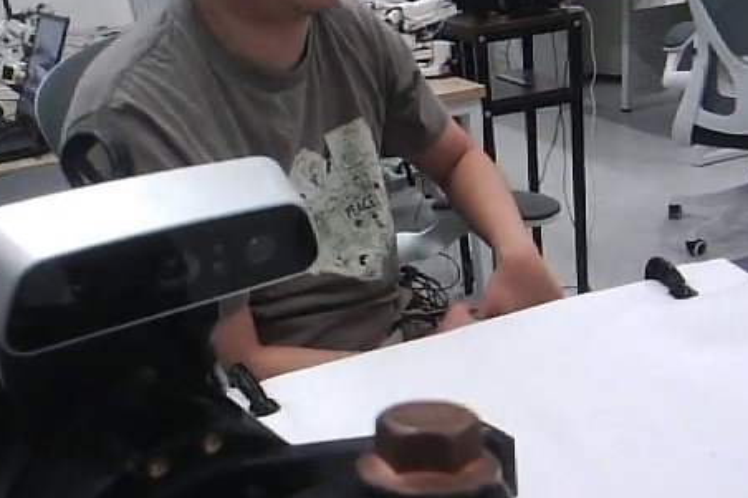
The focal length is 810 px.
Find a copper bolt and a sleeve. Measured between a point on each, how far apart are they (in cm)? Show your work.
Copper bolt: pixel (427, 452), depth ≈ 11.1 cm
Sleeve: pixel (416, 116), depth ≈ 94.8 cm
Offset in the image plane ≈ 25.3 cm
Depth offset = 94.8 - 11.1 = 83.7 cm
Total distance = √(offset in the image plane² + depth offset²) = √(25.3² + 83.7²) = 87.4 cm
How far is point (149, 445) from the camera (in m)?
0.191
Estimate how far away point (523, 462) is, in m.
0.554
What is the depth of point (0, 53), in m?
2.024
